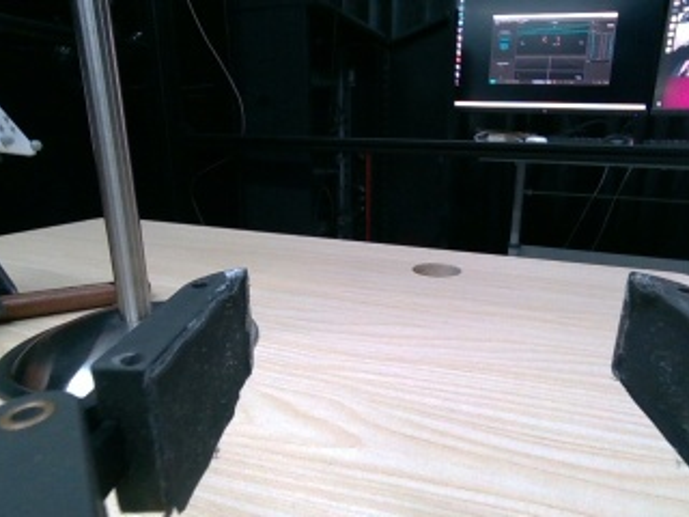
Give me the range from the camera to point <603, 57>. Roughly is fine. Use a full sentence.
Point <603, 57> is at a depth of 35 inches.

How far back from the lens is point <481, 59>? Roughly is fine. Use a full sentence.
The depth of point <481, 59> is 38 inches.

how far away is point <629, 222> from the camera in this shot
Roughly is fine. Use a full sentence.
The camera sees point <629, 222> at a depth of 62 inches.

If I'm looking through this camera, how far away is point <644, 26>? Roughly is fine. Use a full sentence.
The camera sees point <644, 26> at a depth of 33 inches.

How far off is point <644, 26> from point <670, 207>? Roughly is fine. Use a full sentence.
Going straight from point <670, 207> to point <644, 26> covers 36 inches.

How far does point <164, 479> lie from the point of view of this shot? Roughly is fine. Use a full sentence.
Point <164, 479> sits 3 inches from the camera.

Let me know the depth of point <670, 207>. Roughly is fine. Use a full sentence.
Point <670, 207> appears at a camera distance of 60 inches.

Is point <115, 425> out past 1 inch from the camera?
Yes.

